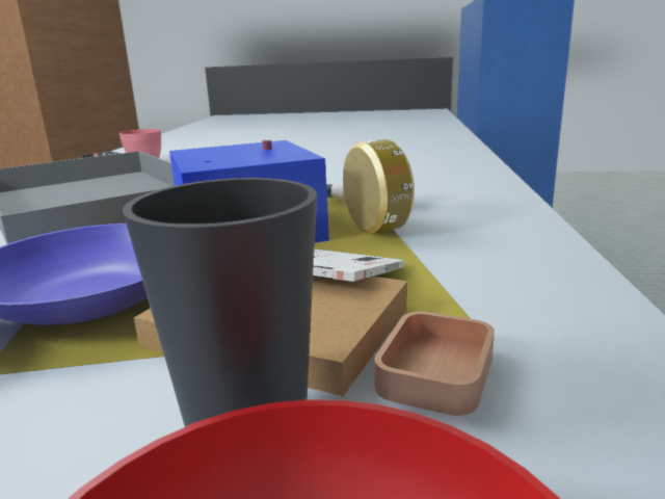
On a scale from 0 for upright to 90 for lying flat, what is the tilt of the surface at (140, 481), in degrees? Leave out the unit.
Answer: 9
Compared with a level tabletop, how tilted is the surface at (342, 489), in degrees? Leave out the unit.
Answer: 57
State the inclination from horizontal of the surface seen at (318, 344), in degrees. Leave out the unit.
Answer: 0
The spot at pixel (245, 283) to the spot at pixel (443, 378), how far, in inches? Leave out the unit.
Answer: 5
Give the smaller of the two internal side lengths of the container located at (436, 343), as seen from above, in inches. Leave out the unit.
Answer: 2
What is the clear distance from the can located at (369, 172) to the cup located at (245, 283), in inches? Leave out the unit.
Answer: 9
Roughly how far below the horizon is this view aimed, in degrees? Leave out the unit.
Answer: 20
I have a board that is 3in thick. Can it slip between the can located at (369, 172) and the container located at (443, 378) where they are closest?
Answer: yes
